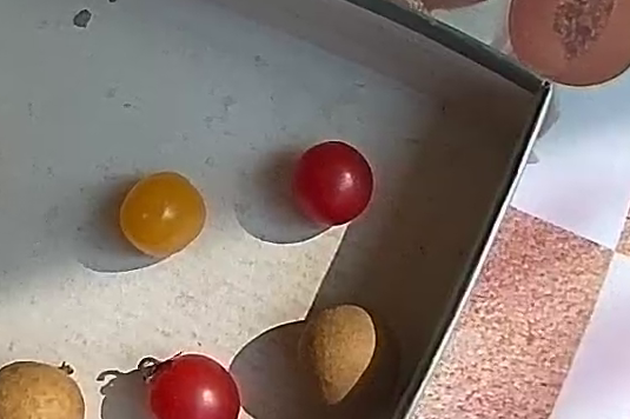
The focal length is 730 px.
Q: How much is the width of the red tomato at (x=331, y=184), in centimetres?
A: 2 centimetres.
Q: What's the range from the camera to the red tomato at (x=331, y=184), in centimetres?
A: 17 centimetres.
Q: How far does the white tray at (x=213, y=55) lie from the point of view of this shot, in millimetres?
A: 199 millimetres.
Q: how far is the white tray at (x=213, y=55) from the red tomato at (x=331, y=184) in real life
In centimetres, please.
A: 6 centimetres.
